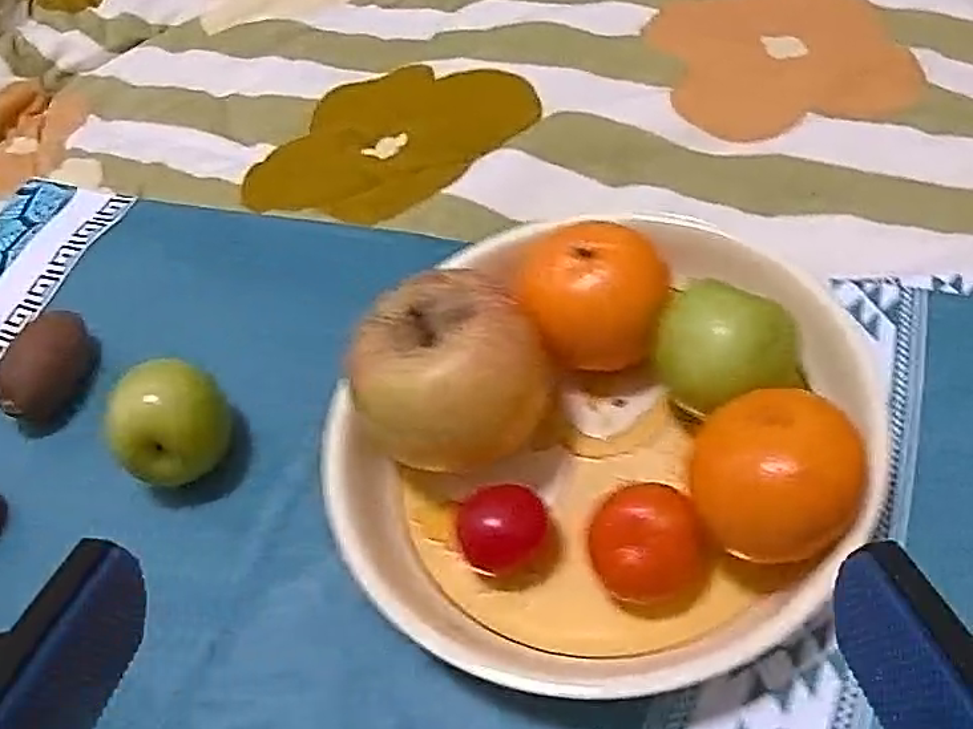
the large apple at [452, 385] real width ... 68 mm.
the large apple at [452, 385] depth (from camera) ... 264 mm.
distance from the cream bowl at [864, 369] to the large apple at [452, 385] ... 145 mm.
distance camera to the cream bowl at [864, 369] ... 268 mm.
